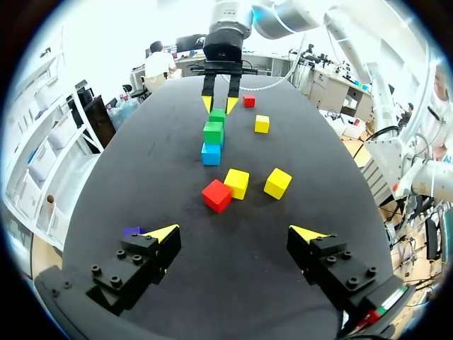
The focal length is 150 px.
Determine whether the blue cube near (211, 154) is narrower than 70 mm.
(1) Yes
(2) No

(1) Yes

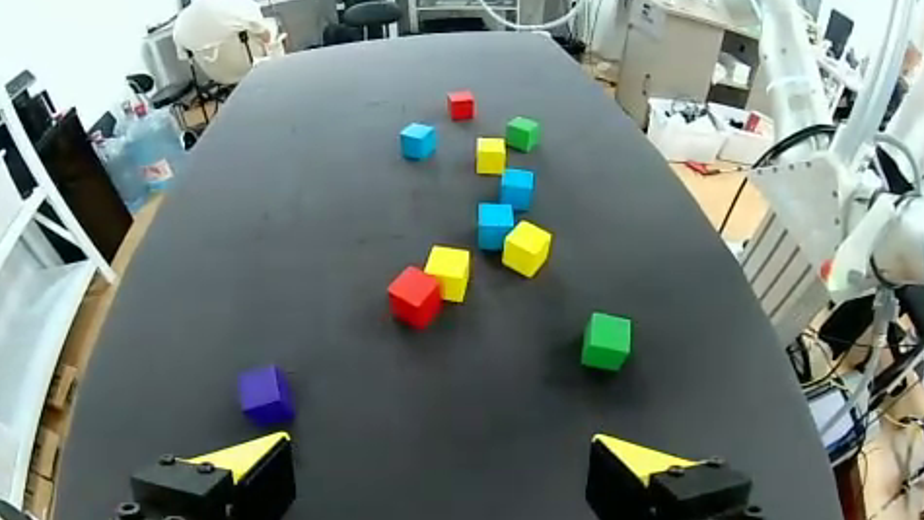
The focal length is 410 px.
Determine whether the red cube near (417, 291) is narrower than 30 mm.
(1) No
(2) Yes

(1) No

